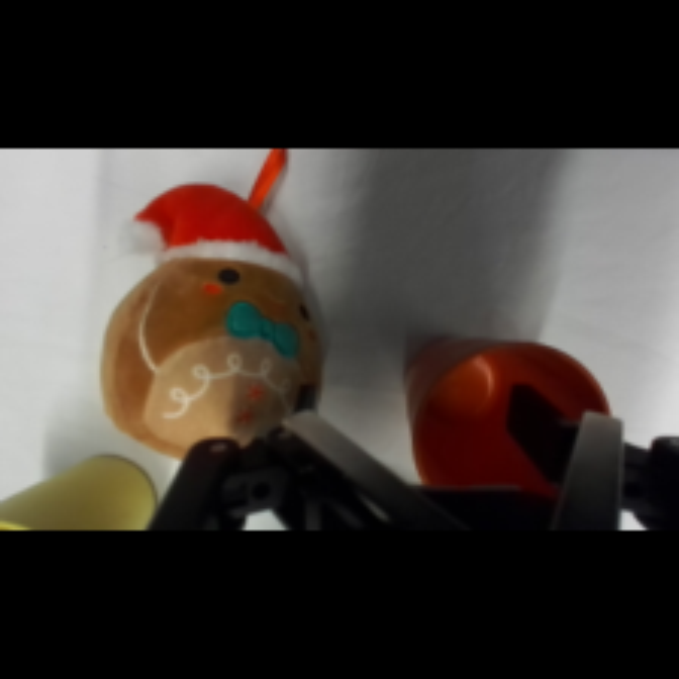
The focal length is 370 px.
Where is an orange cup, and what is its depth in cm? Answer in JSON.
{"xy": [459, 392], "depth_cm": 21.9}
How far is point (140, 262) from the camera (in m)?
0.209
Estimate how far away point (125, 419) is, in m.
0.142
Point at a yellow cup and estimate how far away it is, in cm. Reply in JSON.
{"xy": [101, 492], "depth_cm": 19.2}
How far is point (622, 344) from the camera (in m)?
0.217
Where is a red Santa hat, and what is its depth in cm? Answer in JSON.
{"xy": [195, 219], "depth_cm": 15.8}
